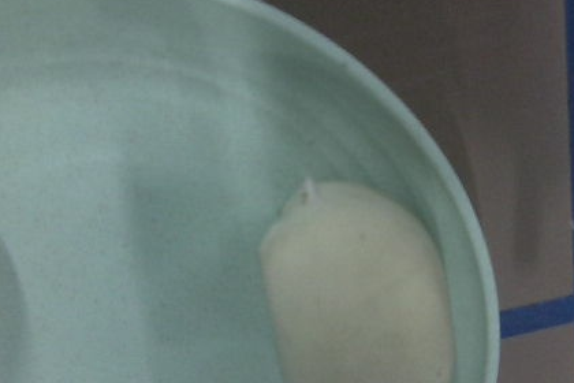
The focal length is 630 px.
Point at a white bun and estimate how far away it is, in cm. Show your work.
Pixel: (356, 331)
Edges: (275, 328), (449, 296)
Span in pixels = sqrt((449 - 275)^2 + (328 - 296)^2) = 177 px
Actual span: about 4.4 cm
Distance from the camera = focal length * actual span / span in pixels = 630 * 4.4 / 177 = 15.7 cm
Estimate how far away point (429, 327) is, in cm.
15.5
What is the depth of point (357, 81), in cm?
13.9
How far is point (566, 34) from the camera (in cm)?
17.1
